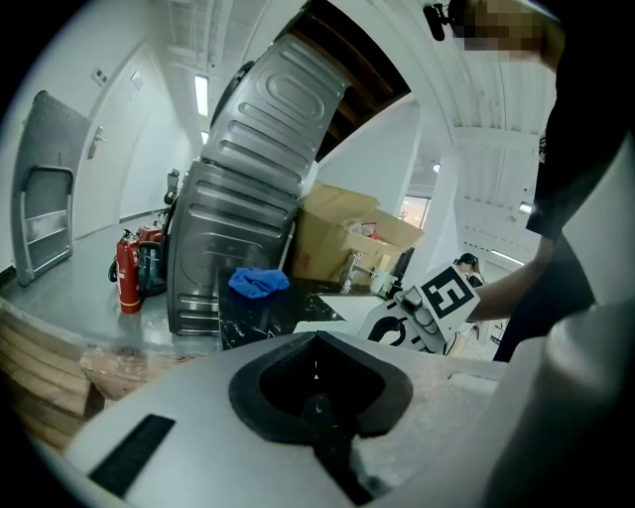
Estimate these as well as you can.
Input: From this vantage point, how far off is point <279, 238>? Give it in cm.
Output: 72.6
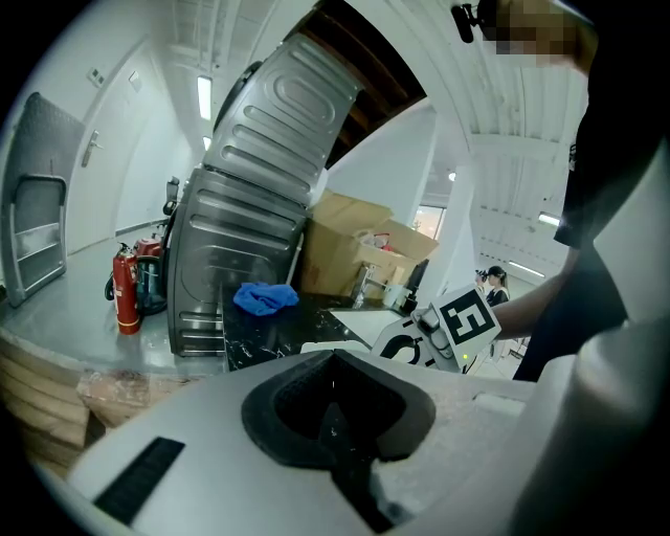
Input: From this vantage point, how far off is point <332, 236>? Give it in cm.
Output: 67.7
